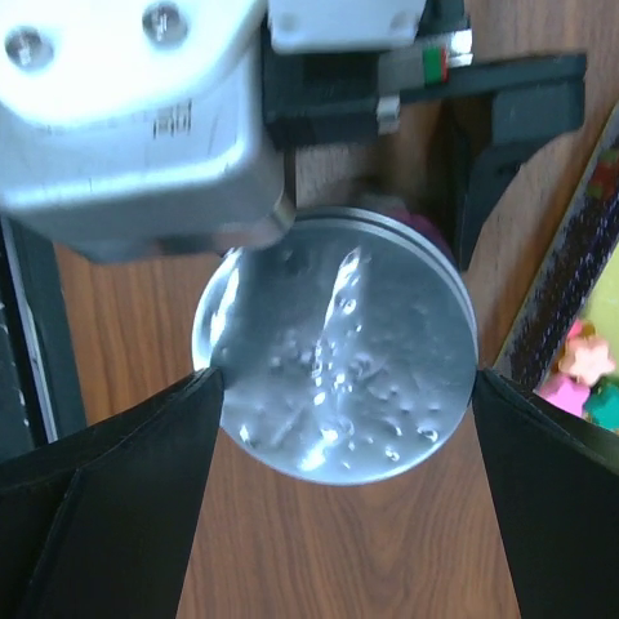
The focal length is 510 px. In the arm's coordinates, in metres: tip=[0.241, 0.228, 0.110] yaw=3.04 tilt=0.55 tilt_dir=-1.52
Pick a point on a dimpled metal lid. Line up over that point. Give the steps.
Dimpled metal lid: at (335, 329)
Where the gripper would land: (343, 377)
Error right in the picture: about -0.002 m
Error up in the picture: about 0.015 m
Picture right, in the arm's axes = (cos(yaw), sin(yaw)) = (cos(3.04), sin(3.04)) = (-0.995, 0.101)
Picture up, in the arm's axes = (-sin(yaw), cos(yaw)) = (-0.101, -0.995)
Move = error right * picture right + error up * picture up = -0.002 * (-0.995, 0.101) + 0.015 * (-0.101, -0.995) = (0.000, -0.015) m
New position = tip + move = (0.241, 0.228) + (0.000, -0.015) = (0.241, 0.213) m
Length of the move = sqrt(0.000^2 + (-0.015)^2) = 0.015 m
Lined up already (within 0.02 m)? 0.015 < 0.02, so yes
